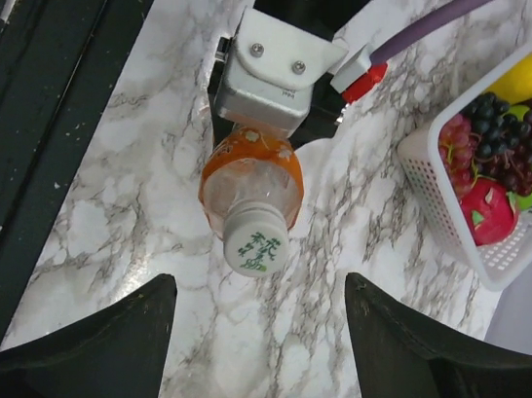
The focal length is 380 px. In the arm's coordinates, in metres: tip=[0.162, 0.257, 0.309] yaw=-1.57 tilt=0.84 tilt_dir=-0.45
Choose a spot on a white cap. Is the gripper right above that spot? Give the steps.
White cap: pixel (255, 235)
Spot straight below the gripper: (230, 266)
Offset right in the picture ≈ 0.009 m
Offset up in the picture ≈ 0.015 m
Picture right, in the arm's axes = (cos(yaw), sin(yaw)) = (cos(-1.57), sin(-1.57)) = (0.001, -1.000)
Picture up, in the arm's axes = (-sin(yaw), cos(yaw)) = (1.000, 0.001)
Move = offset right * picture right + offset up * picture up = 0.009 * (0.001, -1.000) + 0.015 * (1.000, 0.001) = (0.015, -0.009) m
Goal = tip + move = (0.162, 0.257) + (0.015, -0.009) = (0.177, 0.248) m
Length of the move = sqrt(0.015^2 + (-0.009)^2) = 0.017 m
Lined up (within 0.02 m)? 0.017 < 0.02, so yes
